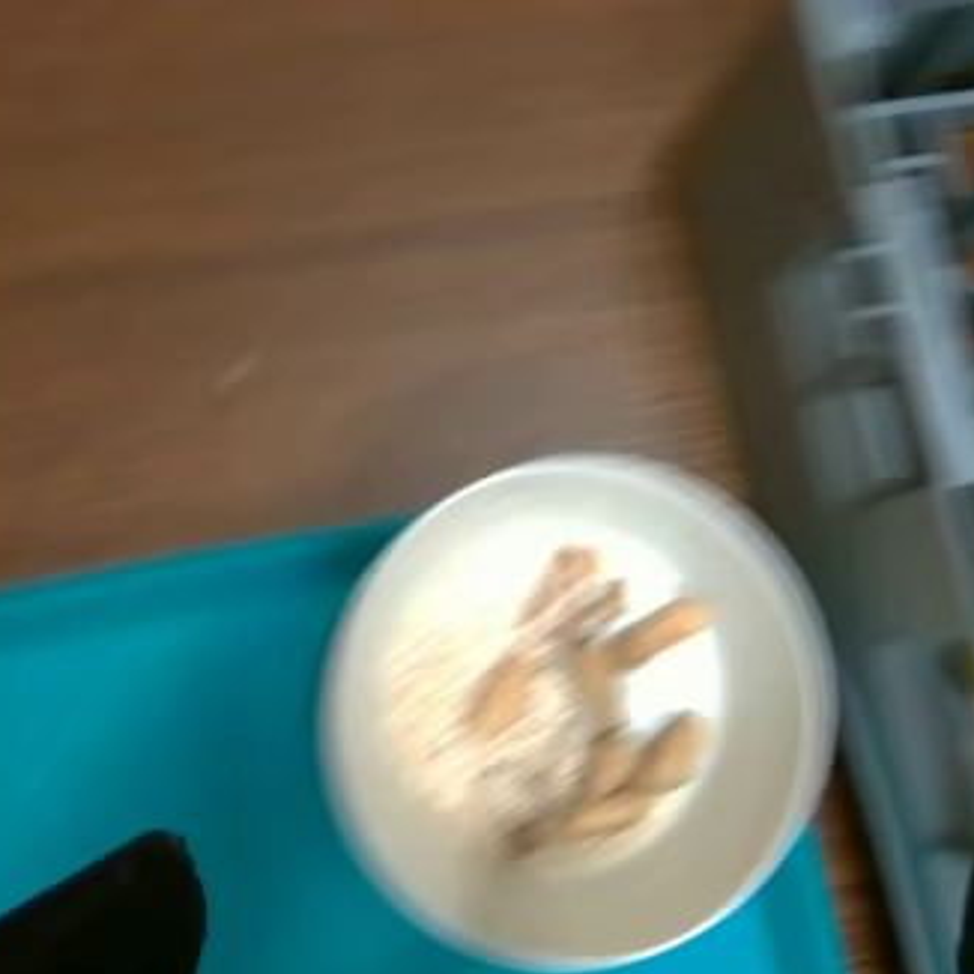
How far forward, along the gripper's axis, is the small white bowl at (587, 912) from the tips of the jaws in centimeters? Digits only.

10.7

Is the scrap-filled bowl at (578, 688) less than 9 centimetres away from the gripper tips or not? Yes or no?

No.

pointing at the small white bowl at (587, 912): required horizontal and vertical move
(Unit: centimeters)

0.1 to the right; 11.9 down

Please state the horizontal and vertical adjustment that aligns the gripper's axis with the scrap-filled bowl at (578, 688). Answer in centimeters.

0.2 to the left; 8.2 down

